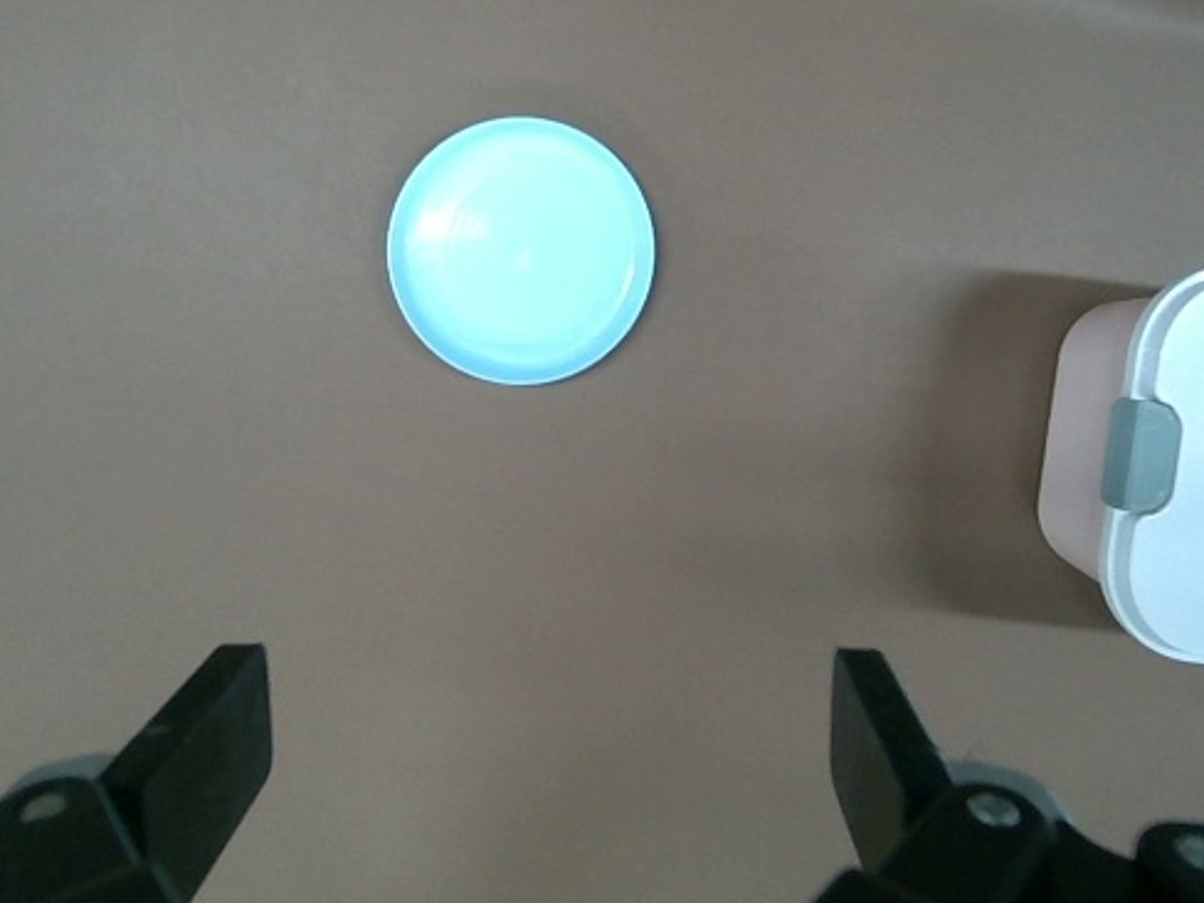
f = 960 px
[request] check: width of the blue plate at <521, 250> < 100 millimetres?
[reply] no
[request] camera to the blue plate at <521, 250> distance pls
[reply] 675 millimetres
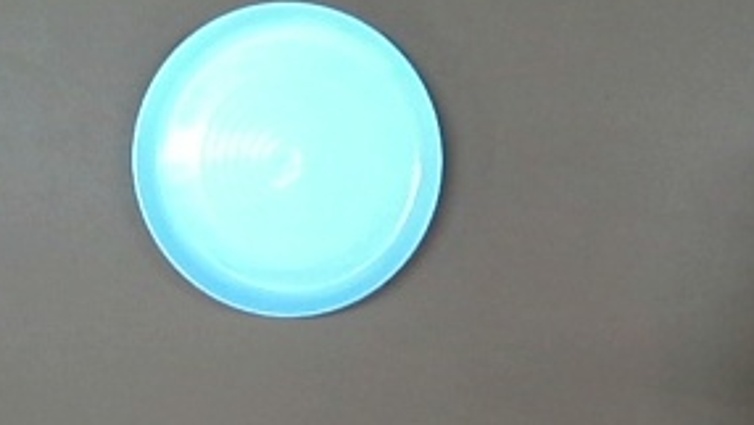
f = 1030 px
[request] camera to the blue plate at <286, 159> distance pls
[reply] 619 millimetres
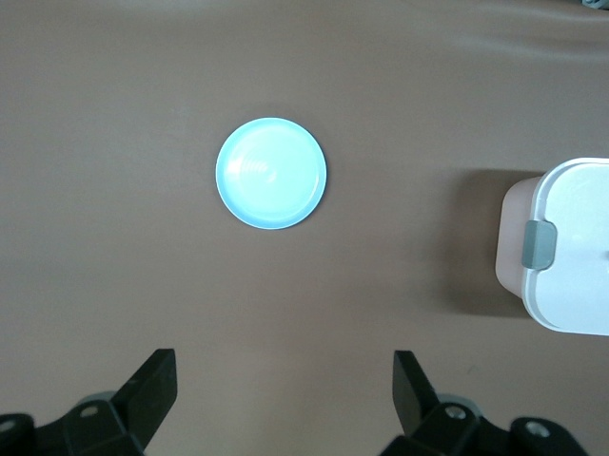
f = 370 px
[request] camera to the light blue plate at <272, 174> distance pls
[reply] 626 millimetres
